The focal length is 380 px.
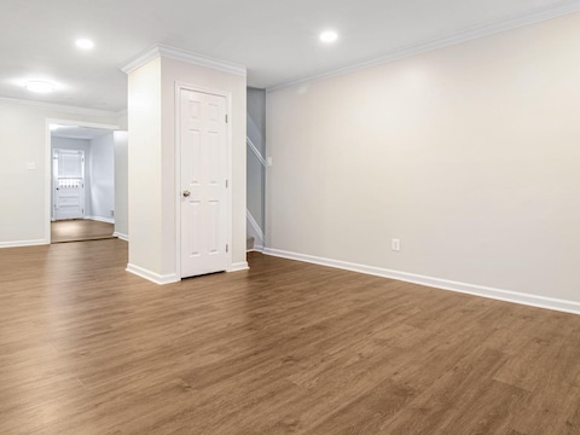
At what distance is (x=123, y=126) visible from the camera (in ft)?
23.6

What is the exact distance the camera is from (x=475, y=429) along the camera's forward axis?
173 cm

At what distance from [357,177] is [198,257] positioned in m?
2.15

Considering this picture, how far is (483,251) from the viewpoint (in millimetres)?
3874

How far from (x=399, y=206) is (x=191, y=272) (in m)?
2.46

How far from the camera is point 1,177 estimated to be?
5969mm

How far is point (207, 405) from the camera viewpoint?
1.78 metres

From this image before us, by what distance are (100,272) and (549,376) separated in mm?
4342

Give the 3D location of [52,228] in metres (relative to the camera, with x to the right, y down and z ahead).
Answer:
(-5.88, 0.28, 8.93)

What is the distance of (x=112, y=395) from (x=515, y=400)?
1.97 meters

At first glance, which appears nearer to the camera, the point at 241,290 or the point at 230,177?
the point at 241,290

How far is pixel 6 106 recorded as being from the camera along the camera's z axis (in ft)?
19.6

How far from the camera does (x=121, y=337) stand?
253cm

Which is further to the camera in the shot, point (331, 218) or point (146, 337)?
point (331, 218)

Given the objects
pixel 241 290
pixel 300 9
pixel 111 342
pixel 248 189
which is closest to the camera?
pixel 111 342

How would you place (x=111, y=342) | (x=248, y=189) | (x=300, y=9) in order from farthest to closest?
(x=248, y=189) > (x=300, y=9) > (x=111, y=342)

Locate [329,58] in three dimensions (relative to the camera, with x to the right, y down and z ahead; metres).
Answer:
(0.44, -1.83, 4.49)

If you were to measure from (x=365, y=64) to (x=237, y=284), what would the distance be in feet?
9.64

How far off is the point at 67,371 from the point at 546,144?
13.2ft

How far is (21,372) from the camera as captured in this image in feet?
6.51

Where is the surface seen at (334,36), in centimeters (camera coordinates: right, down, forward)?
(42, -178, 385)

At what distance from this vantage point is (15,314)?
289cm

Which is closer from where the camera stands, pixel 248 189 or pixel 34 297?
pixel 34 297
